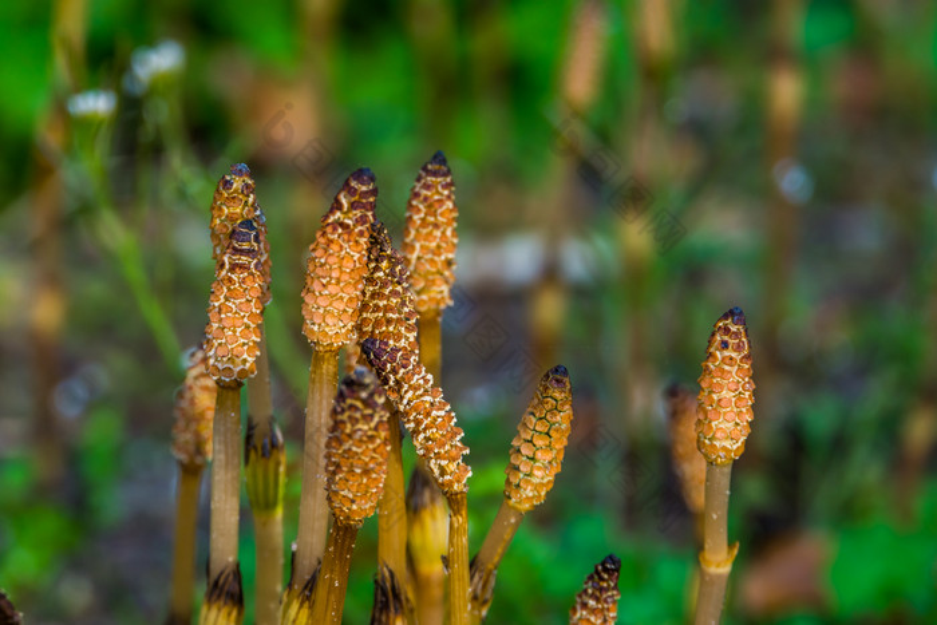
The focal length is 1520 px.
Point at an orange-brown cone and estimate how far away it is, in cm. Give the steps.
Pixel: (339, 264)
Endpoints: (320, 348), (360, 169)
Size in the image = √((360 - 320)² + (348 - 169)²) = 183 px
Actual size ≈ 2.8 cm
Depth = focal length · actual size / size in the image = 1520 · 2.8 / 183 = 23.3 cm
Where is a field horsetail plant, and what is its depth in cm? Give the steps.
Pixel: (327, 341)
Endpoints: (287, 606), (355, 173)
Size in the image = √((355 - 287)² + (606 - 173)²) = 438 px
Actual size ≈ 6.9 cm
Depth = focal length · actual size / size in the image = 1520 · 6.9 / 438 = 23.9 cm
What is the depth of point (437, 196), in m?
0.260
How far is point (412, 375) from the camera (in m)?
0.240
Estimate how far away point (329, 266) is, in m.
0.235
